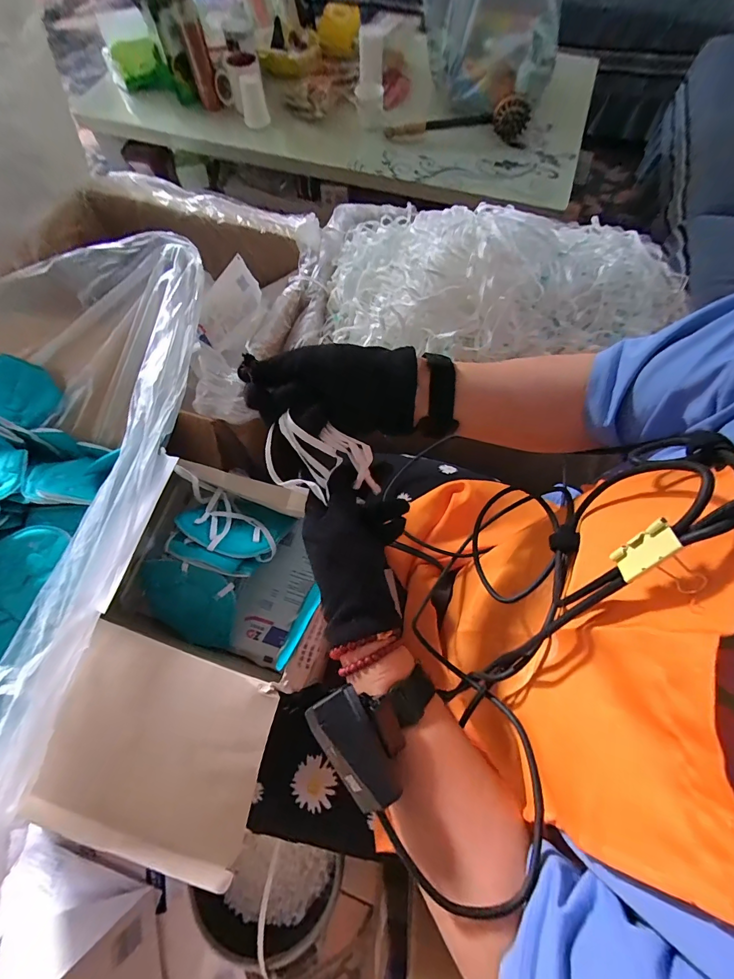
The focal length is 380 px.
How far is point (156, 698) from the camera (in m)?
0.376
